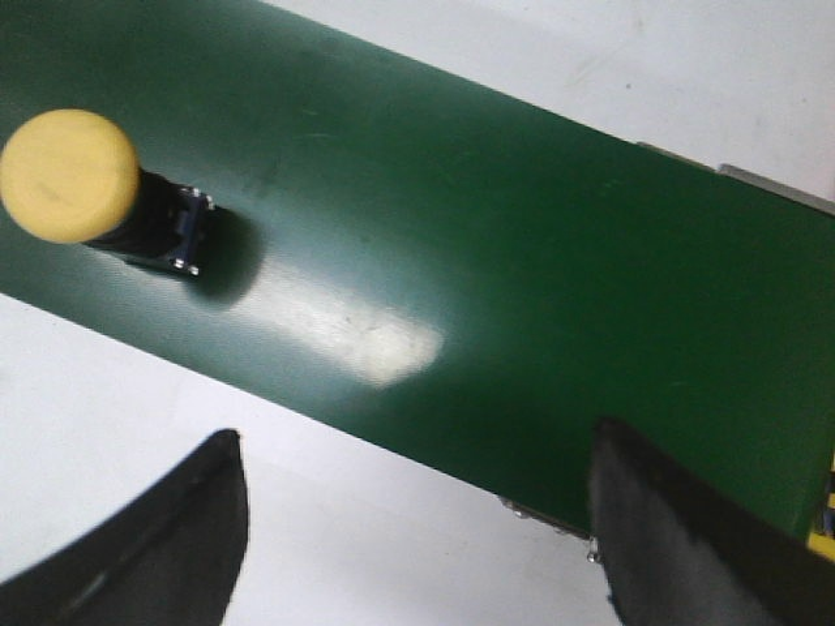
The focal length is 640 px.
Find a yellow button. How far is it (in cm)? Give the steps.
Location: (68, 163)
Endpoints: (69, 110), (69, 241)
Size in the image = 241 - 110 = 131 px
Actual size ≈ 3.7 cm
Distance from the camera = focal length · actual size / size in the image = 640 · 3.7 / 131 = 18.1 cm
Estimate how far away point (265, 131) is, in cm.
25.9
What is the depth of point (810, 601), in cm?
6.2
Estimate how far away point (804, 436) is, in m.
0.245
